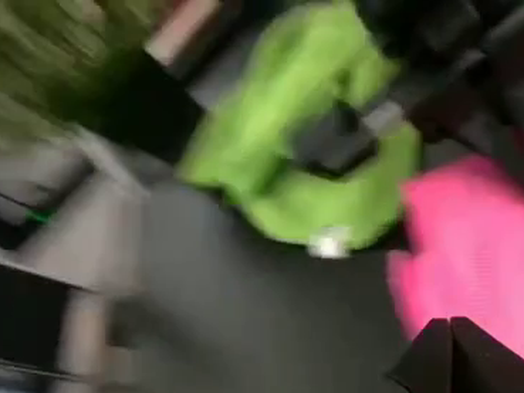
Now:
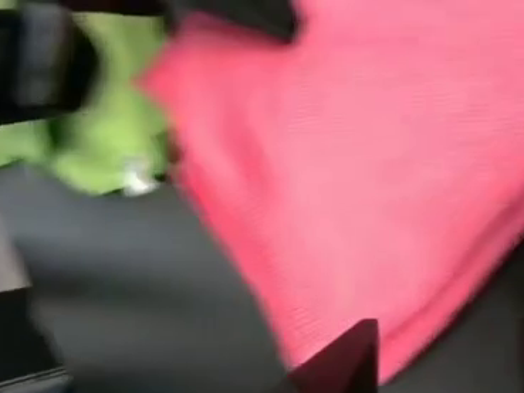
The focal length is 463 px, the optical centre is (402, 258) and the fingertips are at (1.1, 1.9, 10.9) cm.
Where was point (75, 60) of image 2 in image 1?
[367, 151]
